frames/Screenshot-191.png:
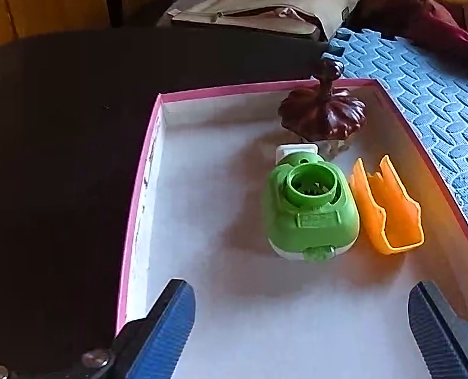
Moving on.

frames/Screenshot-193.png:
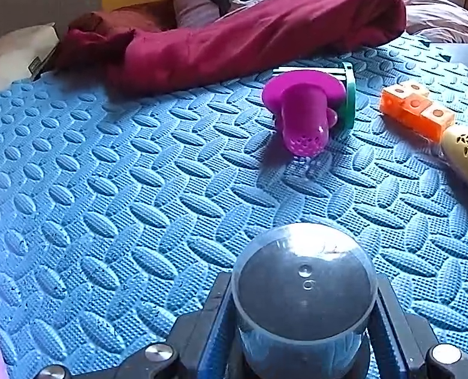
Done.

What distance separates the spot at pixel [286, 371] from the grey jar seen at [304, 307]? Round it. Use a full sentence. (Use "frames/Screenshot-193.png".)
The 3D distance between the spot at pixel [286, 371] and the grey jar seen at [304, 307] comes to 3 cm.
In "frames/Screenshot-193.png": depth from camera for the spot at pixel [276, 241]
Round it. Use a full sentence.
The spot at pixel [276, 241] is at a depth of 11 cm.
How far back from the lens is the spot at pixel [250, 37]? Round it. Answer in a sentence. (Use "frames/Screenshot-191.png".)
The distance from the camera to the spot at pixel [250, 37] comes out to 47 cm.
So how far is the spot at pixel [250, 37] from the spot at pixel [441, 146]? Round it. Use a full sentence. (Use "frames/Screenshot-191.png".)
The estimated distance from the spot at pixel [441, 146] to the spot at pixel [250, 37] is 30 cm.
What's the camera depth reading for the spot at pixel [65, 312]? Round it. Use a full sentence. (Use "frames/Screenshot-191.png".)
The spot at pixel [65, 312] lies at roughly 22 cm from the camera.
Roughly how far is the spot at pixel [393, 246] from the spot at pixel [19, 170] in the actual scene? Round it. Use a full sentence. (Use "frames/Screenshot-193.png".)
The distance from the spot at pixel [393, 246] to the spot at pixel [19, 170] is 27 cm.
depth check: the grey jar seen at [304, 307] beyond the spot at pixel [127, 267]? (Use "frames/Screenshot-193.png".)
Nope
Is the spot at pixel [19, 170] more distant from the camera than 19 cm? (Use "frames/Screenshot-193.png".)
Yep
